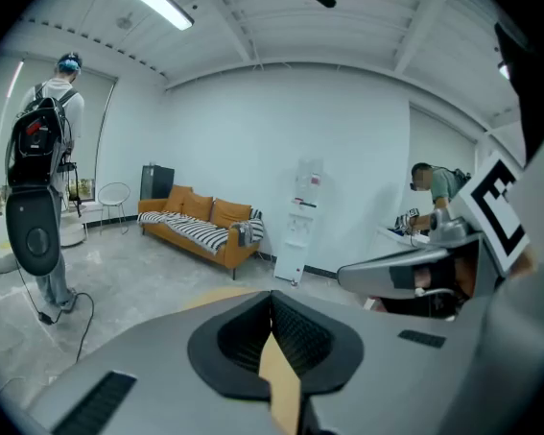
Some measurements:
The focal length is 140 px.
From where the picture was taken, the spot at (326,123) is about 4.9 feet away.
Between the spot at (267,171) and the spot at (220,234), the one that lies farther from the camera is the spot at (267,171).
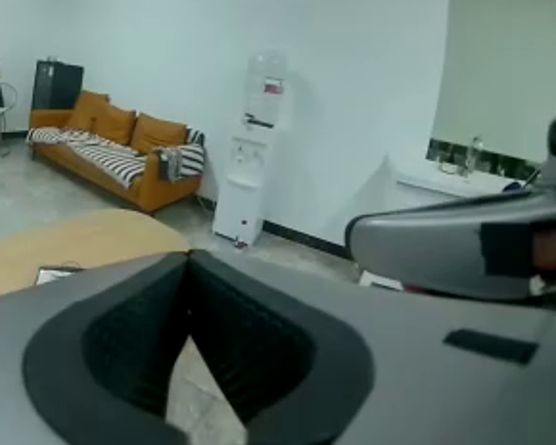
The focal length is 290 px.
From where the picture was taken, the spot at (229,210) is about 6.6 feet away.
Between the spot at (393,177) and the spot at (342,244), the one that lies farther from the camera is the spot at (342,244).
